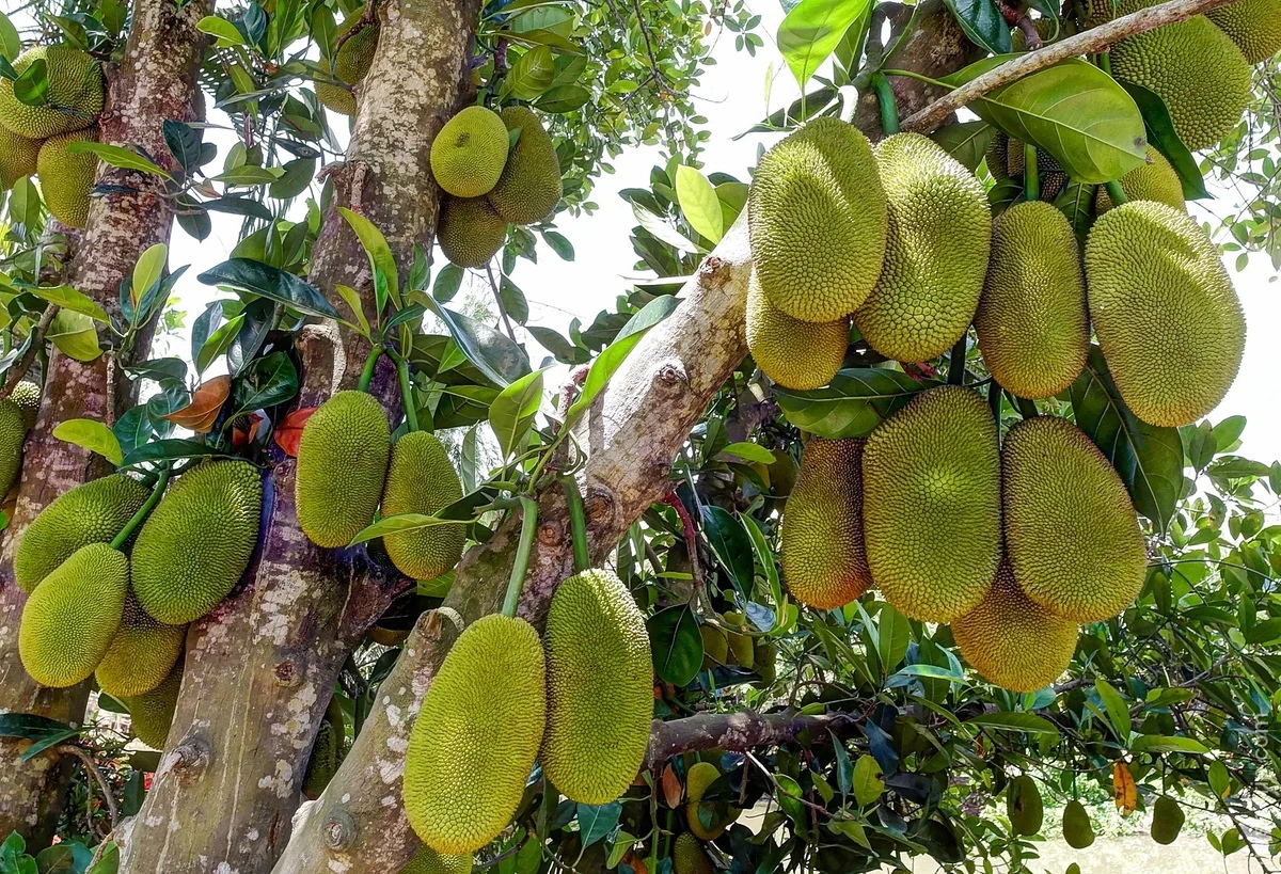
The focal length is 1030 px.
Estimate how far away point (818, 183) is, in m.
1.548
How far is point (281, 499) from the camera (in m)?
2.152
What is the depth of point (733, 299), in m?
1.676
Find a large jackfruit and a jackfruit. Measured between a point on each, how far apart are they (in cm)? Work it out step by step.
Large jackfruit: at (475, 734), depth ≈ 147.5 cm
Jackfruit: at (596, 688), depth ≈ 158.3 cm
Difference across the image ≈ 17.3 cm
Depth difference = 158.3 - 147.5 = 10.8 cm
Straight-line distance = √(difference across the image² + depth difference²) = √(17.3² + 10.8²) = 20.4 cm
